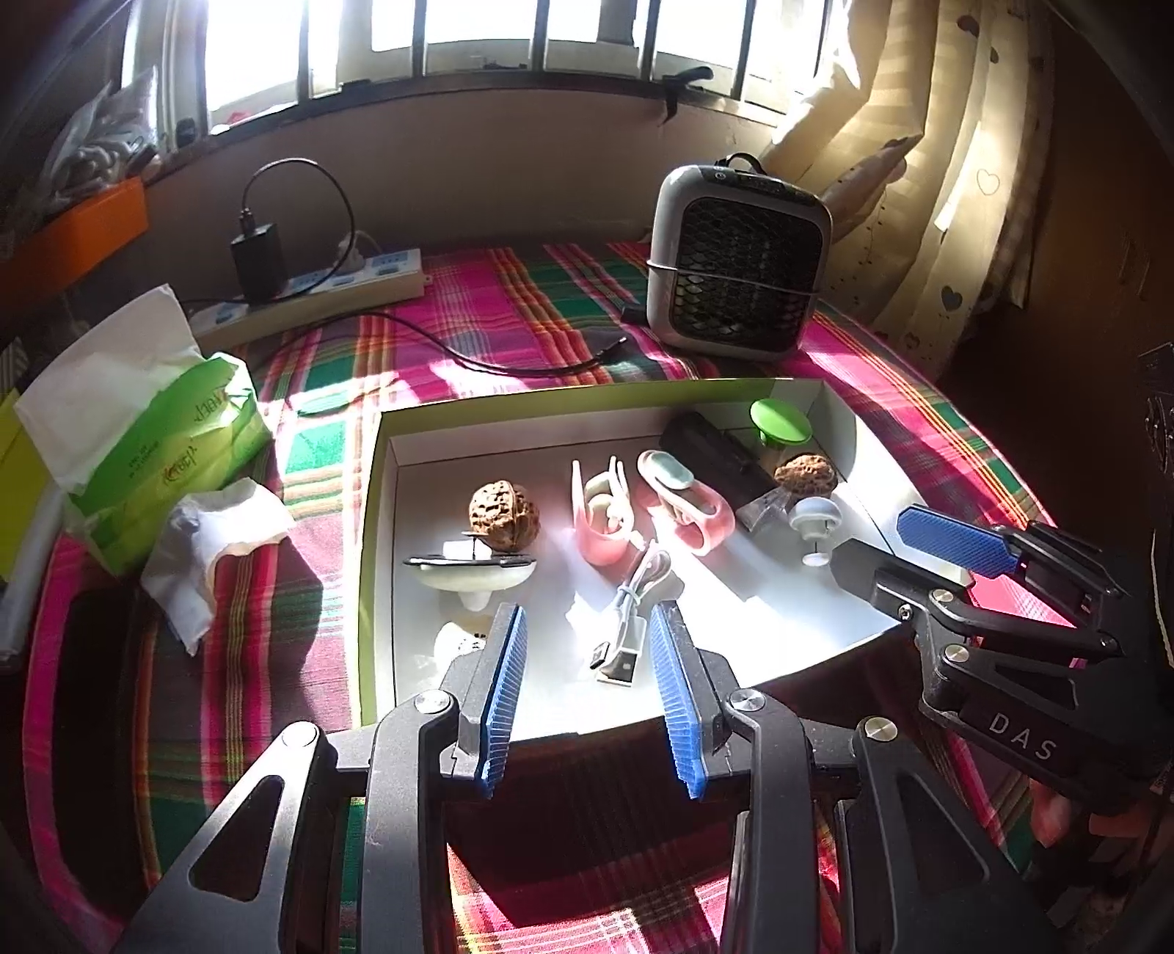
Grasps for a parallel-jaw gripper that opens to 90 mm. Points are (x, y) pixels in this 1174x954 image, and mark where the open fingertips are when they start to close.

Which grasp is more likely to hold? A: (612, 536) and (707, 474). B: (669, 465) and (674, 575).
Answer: B

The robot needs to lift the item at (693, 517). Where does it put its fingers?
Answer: [[632, 460], [715, 580]]

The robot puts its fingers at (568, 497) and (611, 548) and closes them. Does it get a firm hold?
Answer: No

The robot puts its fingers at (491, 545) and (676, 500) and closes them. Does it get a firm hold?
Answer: No

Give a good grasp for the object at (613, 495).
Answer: [[588, 460], [608, 591]]

